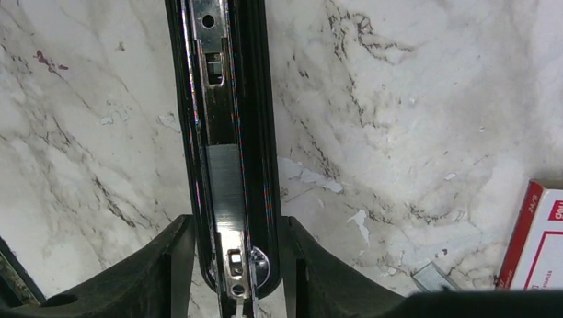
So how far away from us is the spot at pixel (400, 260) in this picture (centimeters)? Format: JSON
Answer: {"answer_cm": 19.8}
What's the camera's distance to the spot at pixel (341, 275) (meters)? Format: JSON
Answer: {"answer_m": 0.088}
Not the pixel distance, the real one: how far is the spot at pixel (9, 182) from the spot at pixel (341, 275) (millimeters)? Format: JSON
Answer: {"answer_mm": 176}
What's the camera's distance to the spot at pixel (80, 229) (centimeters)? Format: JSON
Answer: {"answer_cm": 19.4}
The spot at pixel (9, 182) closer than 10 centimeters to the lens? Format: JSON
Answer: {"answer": false}
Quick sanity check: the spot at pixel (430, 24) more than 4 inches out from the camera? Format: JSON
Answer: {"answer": true}
